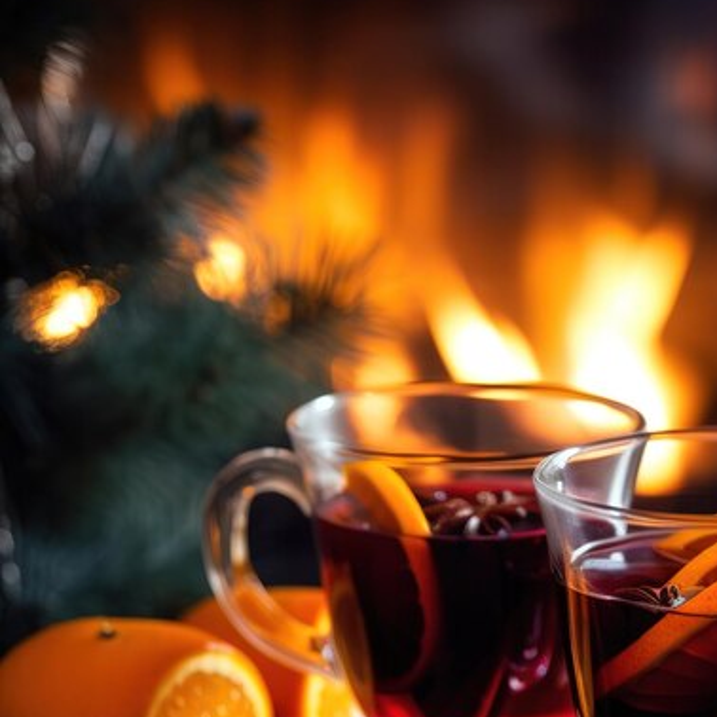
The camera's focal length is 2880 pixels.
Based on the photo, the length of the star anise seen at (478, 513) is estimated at 1 inch.
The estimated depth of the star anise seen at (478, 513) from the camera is 27 inches.
